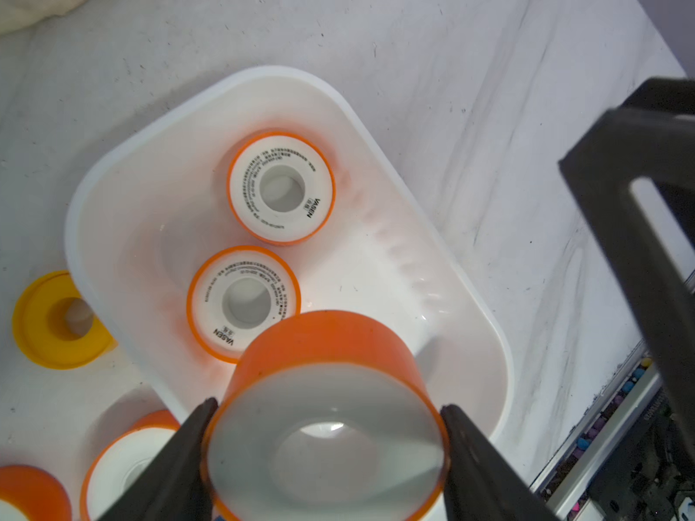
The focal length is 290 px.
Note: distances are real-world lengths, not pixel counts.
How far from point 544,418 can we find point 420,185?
21.8 cm

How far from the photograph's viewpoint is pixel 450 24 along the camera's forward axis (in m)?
0.259

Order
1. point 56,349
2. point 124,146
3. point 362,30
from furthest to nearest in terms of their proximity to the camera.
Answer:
1. point 362,30
2. point 56,349
3. point 124,146

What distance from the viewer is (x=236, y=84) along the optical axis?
15.5cm

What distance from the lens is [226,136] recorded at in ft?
0.610

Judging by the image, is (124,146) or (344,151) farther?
(344,151)

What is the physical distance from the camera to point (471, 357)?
0.676ft

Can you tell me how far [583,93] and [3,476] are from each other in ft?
1.718

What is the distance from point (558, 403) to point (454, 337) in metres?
0.129

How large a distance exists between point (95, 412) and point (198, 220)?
137 millimetres

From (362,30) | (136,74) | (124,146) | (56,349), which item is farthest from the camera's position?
(362,30)

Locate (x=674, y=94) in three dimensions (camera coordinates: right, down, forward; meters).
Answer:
(0.115, -0.055, 0.104)

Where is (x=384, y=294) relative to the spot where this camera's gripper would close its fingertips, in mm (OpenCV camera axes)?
(30, -25, 136)

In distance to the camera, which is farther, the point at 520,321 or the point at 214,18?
the point at 520,321

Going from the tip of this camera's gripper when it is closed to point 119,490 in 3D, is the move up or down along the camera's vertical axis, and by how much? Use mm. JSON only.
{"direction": "down", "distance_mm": 80}

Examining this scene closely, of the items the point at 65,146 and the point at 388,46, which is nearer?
the point at 65,146

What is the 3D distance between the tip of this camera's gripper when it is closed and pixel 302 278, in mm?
133

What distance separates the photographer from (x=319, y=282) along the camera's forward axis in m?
0.222

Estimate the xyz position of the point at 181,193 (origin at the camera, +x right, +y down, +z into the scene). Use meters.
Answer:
(-0.113, -0.042, 0.195)

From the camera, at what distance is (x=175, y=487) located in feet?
0.219

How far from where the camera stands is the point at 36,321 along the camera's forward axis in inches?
6.86

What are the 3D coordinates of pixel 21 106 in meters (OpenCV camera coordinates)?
(-0.219, -0.097, 0.191)

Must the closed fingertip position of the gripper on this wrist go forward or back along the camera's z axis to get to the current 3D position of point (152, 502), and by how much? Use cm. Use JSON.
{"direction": "back", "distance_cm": 3.6}

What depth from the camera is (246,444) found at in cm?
7.9

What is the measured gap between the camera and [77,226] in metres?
0.138

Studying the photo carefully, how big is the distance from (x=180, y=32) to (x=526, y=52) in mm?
299

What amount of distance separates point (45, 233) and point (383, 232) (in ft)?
0.755
